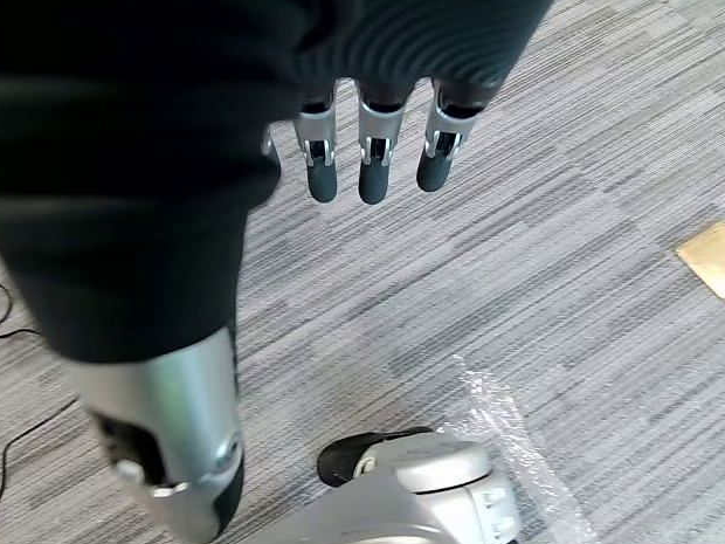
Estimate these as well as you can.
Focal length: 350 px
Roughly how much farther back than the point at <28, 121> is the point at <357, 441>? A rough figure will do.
40 centimeters, approximately.

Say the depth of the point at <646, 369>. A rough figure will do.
Its depth is about 50 centimeters.

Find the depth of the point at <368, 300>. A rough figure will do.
Looks like 56 centimeters.

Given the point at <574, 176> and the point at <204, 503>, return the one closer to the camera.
Should be the point at <204, 503>.

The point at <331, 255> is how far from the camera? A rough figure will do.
Maybe 59 centimeters.

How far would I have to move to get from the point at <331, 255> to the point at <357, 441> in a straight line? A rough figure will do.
Looks like 29 centimeters.

